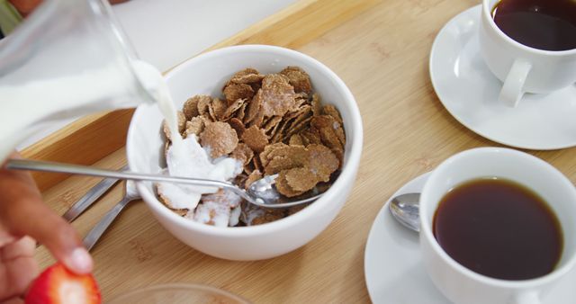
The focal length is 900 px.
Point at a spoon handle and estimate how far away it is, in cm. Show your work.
Position in the image: (109, 174)
Edge pixels: (6, 163), (237, 188)
Span in the image = √((237 - 6)² + (188 - 163)²) = 232 px
Real span ≈ 12.6 cm
Depth = focal length × real span / span in the image = 900 × 12.6 / 232 = 48.9 cm
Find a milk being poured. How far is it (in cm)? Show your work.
Position in the image: (187, 156)
Edge pixels: (148, 67), (220, 225)
Span in the image = √((220 - 148)² + (225 - 67)²) = 174 px
Real span ≈ 10.3 cm
Depth = focal length × real span / span in the image = 900 × 10.3 / 174 = 53.3 cm
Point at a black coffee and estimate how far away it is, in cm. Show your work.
Position in the image: (499, 229)
Edge pixels: (437, 209), (561, 251)
Span in the image = √((561 - 437)² + (251 - 209)²) = 131 px
Real span ≈ 7.2 cm
Depth = focal length × real span / span in the image = 900 × 7.2 / 131 = 49.5 cm
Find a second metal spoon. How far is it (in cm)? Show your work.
Position in the image: (252, 194)
Edge pixels: (9, 162), (317, 197)
Span in the image = √((317 - 9)² + (197 - 162)²) = 310 px
Real span ≈ 18.3 cm
Depth = focal length × real span / span in the image = 900 × 18.3 / 310 = 53.1 cm
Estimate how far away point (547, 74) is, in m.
0.57
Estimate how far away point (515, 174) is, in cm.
50.6
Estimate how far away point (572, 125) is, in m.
0.58
